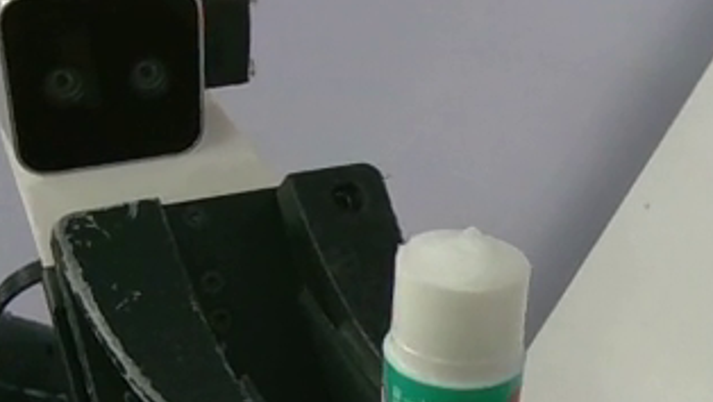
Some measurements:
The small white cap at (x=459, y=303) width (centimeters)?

Approx. 1.7 cm

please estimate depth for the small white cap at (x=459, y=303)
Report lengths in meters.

Approx. 0.126 m

